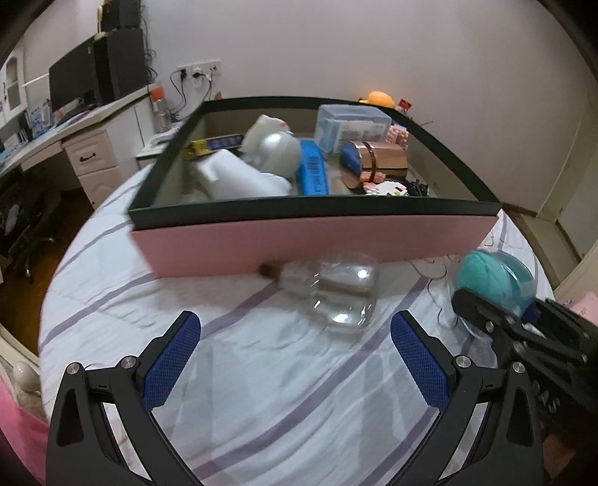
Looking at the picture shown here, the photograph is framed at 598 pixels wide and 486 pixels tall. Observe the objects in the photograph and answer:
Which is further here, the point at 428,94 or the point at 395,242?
the point at 428,94

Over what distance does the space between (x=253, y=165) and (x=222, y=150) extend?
4.9cm

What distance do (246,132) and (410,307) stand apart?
28.4 cm

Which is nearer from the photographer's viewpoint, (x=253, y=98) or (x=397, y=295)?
(x=397, y=295)

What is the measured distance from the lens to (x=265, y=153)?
0.181 m

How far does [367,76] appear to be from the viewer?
0.940 metres

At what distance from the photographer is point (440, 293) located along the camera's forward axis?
144mm

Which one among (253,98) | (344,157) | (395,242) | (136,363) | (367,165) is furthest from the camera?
(253,98)

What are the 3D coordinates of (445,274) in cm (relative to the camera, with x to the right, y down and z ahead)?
(12.3, 2.3, 15.6)

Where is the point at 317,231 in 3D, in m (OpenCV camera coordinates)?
(0.013, -0.008, 0.125)

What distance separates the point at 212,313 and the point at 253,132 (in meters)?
0.162

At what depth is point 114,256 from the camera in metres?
0.144

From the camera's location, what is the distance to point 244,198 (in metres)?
0.109

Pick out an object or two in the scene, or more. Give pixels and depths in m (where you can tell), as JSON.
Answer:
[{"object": "box", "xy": [318, 239], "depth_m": 0.130}, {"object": "case", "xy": [497, 277]}, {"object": "bottle", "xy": [333, 292], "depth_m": 0.138}]

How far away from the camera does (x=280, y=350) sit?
0.116 meters

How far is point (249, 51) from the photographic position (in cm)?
83.2

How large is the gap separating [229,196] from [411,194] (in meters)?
0.176

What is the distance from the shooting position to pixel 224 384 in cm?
10.0
